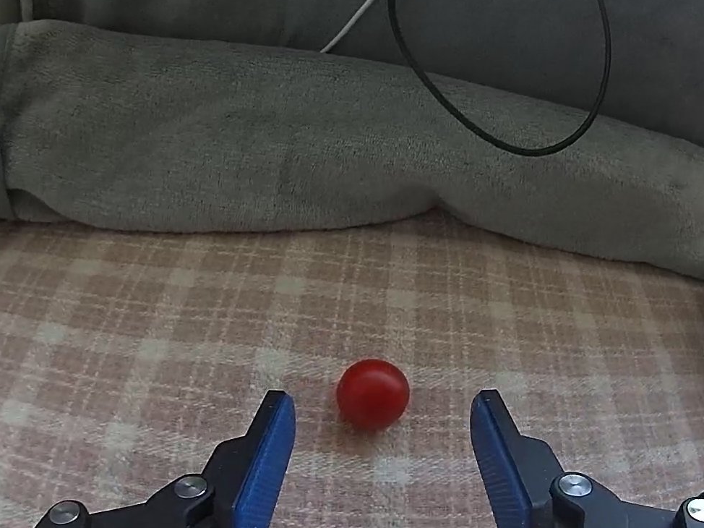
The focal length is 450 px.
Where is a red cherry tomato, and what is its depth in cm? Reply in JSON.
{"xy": [372, 404], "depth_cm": 14.5}
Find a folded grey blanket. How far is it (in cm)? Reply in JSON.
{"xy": [320, 132], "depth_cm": 19.3}
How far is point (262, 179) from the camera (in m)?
0.19
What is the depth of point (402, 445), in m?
0.15
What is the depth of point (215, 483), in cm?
7.8
